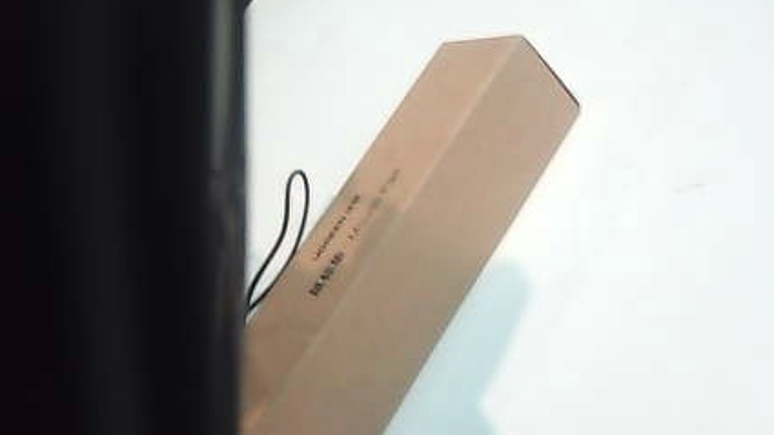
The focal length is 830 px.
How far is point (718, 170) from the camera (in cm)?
40.4
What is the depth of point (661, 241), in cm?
39.9
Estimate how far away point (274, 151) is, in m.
0.756
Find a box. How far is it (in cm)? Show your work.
Position in the image: (341, 337)
Edges: (313, 230), (452, 315)
Span in the image = sqrt((452 - 313)**2 + (315 - 230)**2) = 163 px
Physical span ~ 9.1 cm
Distance from the camera = focal length * physical span / span in the image = 830 * 9.1 / 163 = 46.3 cm
